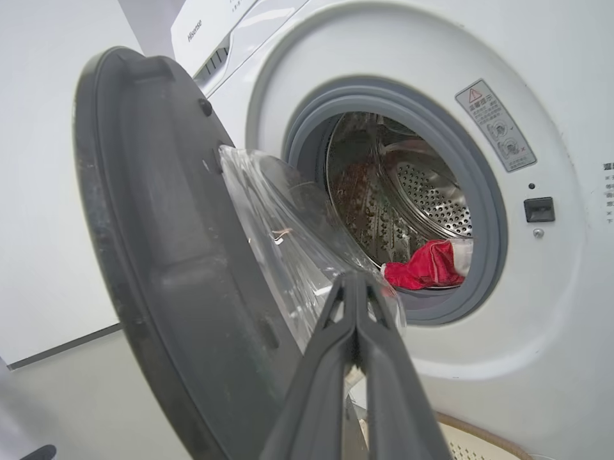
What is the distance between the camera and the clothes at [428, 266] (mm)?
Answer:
428 millimetres
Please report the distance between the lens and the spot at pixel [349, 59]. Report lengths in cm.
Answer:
30.0 centimetres
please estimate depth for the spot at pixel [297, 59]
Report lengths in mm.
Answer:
346 millimetres
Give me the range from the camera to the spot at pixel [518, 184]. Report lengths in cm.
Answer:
24.1 centimetres
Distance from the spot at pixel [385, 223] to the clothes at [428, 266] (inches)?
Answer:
7.5 inches
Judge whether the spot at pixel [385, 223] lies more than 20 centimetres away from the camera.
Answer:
Yes
